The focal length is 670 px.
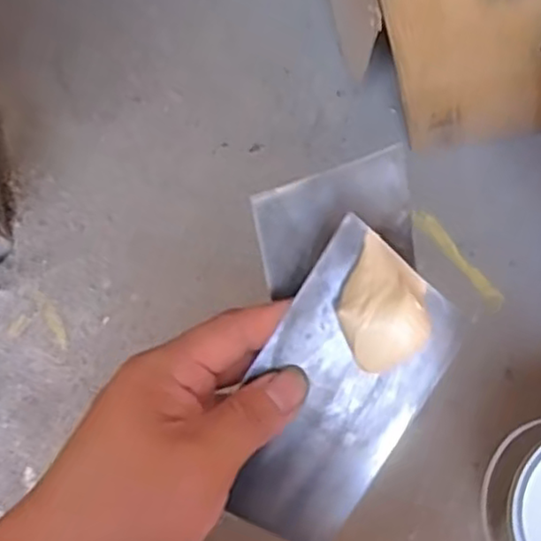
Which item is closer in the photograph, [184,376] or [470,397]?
[184,376]

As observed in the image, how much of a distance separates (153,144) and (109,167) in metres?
0.067

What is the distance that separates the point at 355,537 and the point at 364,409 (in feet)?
1.458

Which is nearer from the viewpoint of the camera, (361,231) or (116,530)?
(116,530)

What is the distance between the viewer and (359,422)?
295mm

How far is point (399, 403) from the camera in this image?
0.294 m

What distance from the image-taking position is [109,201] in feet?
3.181

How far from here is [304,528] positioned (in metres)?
0.304

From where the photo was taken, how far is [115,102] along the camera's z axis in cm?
103.6

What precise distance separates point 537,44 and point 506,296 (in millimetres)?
278

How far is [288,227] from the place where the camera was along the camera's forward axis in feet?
0.987

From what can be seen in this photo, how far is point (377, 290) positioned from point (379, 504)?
1.580 ft

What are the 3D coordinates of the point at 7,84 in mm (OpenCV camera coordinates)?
(-368, -268, 1124)

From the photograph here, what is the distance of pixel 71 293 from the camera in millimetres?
912

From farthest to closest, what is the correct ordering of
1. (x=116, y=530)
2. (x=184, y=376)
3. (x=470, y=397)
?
(x=470, y=397) > (x=184, y=376) > (x=116, y=530)

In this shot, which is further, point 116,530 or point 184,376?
point 184,376

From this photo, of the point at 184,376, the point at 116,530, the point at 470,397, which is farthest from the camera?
the point at 470,397

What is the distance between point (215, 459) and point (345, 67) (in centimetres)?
78.5

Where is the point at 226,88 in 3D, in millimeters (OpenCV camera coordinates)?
(-50, -248, 986)

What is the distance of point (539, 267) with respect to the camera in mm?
756

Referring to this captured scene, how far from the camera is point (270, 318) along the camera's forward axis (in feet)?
0.949

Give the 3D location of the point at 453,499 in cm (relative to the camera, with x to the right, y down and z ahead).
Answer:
(19.0, 24.1, 66.6)

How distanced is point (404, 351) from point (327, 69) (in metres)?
0.747
